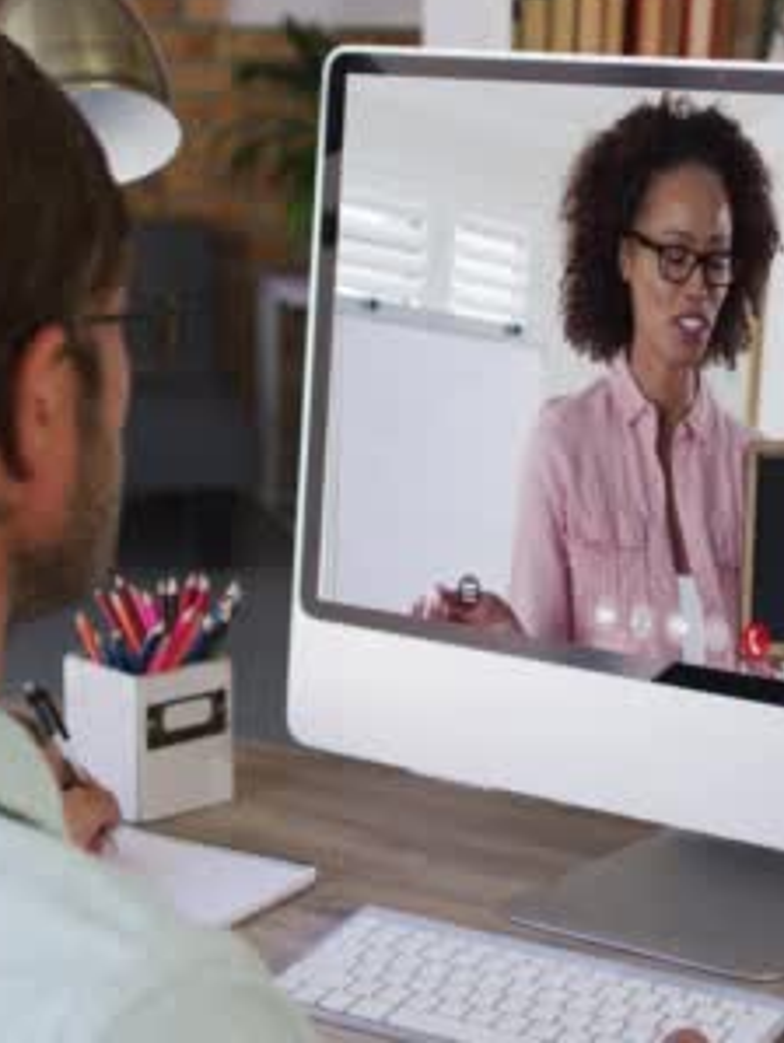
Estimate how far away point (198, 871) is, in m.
1.536
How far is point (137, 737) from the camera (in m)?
1.676
